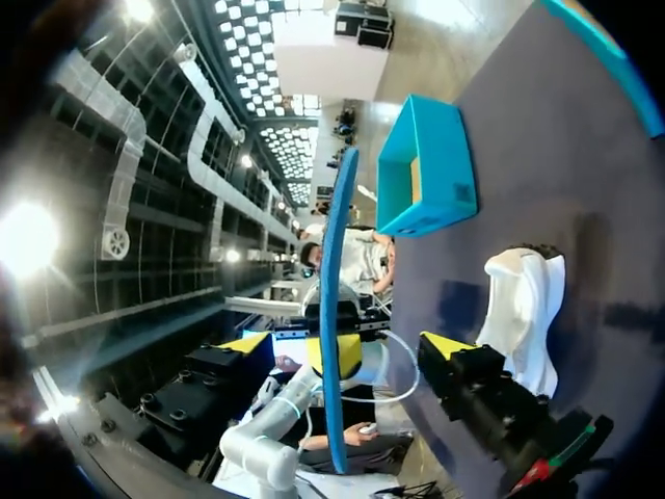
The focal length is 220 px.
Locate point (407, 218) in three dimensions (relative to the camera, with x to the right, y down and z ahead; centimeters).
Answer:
(14.5, -8.8, 50.5)

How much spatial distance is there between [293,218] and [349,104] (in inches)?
184.75

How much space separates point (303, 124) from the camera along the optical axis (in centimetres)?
670.3

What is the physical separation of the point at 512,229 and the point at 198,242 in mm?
6898

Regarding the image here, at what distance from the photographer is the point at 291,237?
8.15m

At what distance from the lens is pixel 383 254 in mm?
1610

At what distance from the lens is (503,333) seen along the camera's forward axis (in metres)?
0.23

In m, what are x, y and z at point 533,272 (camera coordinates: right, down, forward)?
(0.215, 0.020, 0.184)

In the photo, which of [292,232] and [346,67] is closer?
[346,67]

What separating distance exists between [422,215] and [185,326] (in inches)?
248.98

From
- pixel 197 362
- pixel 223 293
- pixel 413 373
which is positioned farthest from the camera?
pixel 223 293

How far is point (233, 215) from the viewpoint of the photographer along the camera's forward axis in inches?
269.63

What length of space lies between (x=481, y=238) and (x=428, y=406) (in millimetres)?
493

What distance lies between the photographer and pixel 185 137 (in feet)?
12.27

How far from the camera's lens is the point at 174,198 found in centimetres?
403.9

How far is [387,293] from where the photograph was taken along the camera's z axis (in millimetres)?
1709

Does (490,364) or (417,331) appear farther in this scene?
(417,331)
